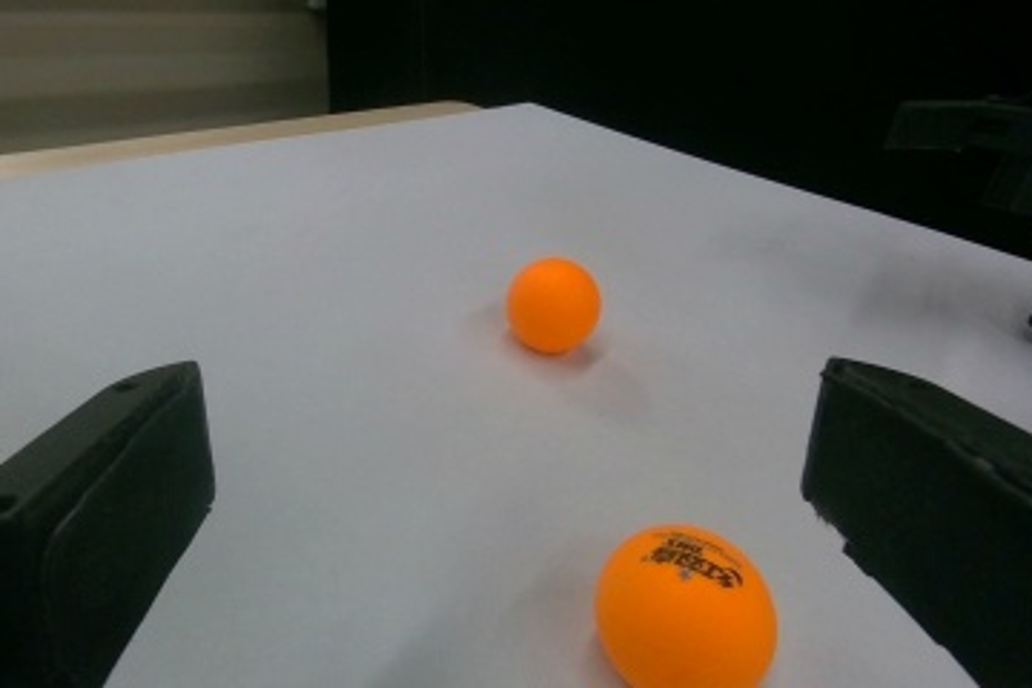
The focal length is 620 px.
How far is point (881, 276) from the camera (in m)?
0.39
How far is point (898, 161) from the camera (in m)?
0.69
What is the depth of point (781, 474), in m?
0.22
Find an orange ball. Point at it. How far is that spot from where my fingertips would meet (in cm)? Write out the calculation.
Where the fingertips would meet: at (501, 379), depth ~ 11.2 cm
Orange ball: at (686, 620), depth ~ 12.9 cm
Ahead = object depth - fingertip depth = 12.9 - 11.2 = 1.7 cm
Right of the fingertips ~ 4.0 cm
Down from the fingertips ~ 5.1 cm
Straight-line distance = sqrt(ahead**2 + right**2 + down**2) = sqrt(1.7**2 + 4.0**2 + 5.1**2) = 6.7 cm
